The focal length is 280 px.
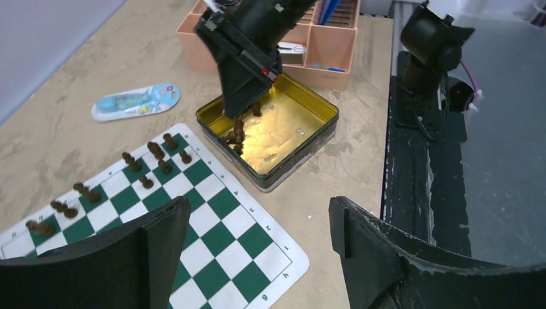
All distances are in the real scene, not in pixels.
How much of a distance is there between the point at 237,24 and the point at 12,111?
22.56 inches

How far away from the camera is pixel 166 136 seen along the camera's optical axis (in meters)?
0.450

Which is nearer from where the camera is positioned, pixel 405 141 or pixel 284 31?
pixel 284 31

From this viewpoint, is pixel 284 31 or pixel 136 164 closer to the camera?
pixel 284 31

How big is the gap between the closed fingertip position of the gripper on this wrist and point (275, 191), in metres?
0.276

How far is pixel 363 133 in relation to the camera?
1.557ft

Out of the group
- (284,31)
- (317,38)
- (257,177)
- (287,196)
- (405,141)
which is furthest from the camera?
(317,38)

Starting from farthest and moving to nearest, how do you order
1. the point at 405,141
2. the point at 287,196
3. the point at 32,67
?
the point at 32,67, the point at 405,141, the point at 287,196

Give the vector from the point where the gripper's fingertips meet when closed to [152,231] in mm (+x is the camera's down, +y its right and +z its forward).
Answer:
(2, -38, -47)

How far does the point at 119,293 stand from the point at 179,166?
1.278ft

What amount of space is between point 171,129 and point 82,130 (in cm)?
17.2

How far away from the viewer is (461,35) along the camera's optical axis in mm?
384

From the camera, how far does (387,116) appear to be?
1.632ft

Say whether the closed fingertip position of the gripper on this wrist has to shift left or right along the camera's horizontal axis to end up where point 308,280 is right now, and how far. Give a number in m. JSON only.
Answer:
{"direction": "right", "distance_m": 0.048}

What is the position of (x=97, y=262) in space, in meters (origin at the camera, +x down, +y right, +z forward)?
(0.027, -0.046, 0.070)

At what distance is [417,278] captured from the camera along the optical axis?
6.3 cm

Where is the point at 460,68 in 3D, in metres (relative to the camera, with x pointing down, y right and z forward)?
(-0.176, 0.363, 0.544)

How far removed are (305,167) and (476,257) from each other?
0.256 meters

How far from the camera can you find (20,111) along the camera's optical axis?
1.774 ft

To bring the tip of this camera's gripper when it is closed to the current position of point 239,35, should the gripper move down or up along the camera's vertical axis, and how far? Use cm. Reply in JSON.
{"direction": "up", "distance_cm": 14.5}

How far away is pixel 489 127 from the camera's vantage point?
46.0 cm

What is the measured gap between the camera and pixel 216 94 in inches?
21.24

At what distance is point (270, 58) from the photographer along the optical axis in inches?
11.55

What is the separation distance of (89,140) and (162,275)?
1.595ft

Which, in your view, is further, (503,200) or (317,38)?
(317,38)

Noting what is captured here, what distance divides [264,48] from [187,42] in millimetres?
295

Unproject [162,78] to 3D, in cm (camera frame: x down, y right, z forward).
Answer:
(-16.5, -23.9, 57.4)
